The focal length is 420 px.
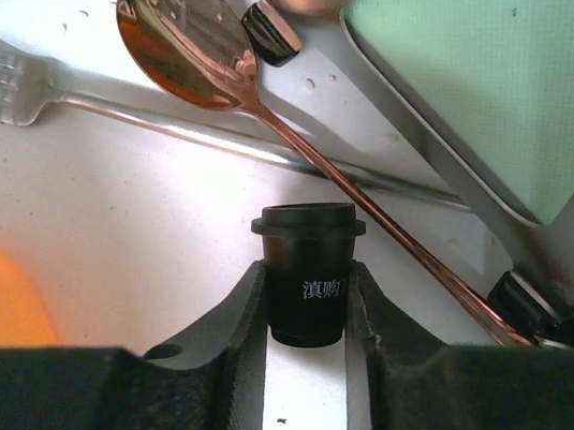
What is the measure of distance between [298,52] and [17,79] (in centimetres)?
10.6

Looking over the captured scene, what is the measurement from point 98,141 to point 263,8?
0.256 feet

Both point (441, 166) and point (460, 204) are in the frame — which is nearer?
point (441, 166)

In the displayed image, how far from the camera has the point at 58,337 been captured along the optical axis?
0.518ft

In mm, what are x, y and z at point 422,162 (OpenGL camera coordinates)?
(48, 19, -148)

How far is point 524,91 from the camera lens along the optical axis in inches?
3.25

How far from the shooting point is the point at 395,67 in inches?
4.00

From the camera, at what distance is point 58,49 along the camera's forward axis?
0.543ft

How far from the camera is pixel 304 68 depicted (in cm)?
15.6

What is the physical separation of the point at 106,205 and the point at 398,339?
0.123m

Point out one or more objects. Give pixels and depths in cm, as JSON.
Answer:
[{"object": "fork", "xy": [27, 82], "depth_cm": 16.2}, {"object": "copper spoon", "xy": [177, 39], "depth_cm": 14.2}]

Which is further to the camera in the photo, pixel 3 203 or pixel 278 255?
pixel 3 203

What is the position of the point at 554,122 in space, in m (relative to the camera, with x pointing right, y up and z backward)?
(0.053, 0.018, -0.080)

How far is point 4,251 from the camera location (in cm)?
16.3

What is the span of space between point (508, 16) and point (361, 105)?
75mm

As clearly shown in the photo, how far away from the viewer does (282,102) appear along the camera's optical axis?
0.156 metres

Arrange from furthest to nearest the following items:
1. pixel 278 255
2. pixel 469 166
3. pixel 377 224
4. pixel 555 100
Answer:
pixel 377 224 → pixel 278 255 → pixel 469 166 → pixel 555 100

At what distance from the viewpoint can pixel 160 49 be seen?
0.467 feet
